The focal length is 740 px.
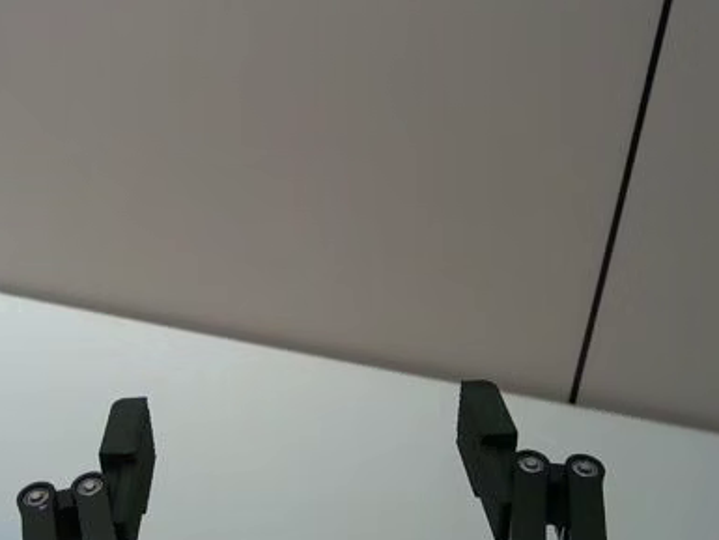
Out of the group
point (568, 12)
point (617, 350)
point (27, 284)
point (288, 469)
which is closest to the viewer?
point (568, 12)

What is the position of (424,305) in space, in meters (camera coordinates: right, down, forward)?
(0.040, 0.022, 0.467)

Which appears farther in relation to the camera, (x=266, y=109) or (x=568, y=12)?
(x=266, y=109)

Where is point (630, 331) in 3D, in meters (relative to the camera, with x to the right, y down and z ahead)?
(0.155, 0.035, 0.445)

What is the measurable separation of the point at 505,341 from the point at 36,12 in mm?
352

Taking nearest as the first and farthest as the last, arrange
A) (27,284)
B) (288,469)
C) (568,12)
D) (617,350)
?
(568,12) < (288,469) < (617,350) < (27,284)

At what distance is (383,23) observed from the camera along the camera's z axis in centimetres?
38.7

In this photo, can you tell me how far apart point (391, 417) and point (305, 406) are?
5.2cm

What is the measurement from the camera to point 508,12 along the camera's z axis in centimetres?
37.2

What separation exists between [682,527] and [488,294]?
0.155 metres

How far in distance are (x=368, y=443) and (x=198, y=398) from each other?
107 millimetres

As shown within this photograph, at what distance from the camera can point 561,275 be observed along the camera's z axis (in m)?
0.437

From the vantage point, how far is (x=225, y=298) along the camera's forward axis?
0.497 m

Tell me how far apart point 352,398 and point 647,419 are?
18.0 centimetres

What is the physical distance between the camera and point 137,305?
51.7 centimetres

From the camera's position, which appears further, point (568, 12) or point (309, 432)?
point (309, 432)

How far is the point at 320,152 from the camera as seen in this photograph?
1.413 feet

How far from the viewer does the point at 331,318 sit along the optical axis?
19.16 inches

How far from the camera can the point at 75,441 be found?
407mm

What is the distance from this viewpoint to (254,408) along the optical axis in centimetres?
44.6

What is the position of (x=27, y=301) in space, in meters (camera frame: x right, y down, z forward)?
(-0.244, 0.024, 0.520)

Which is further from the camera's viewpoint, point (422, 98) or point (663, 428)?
point (663, 428)

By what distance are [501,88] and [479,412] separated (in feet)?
0.875
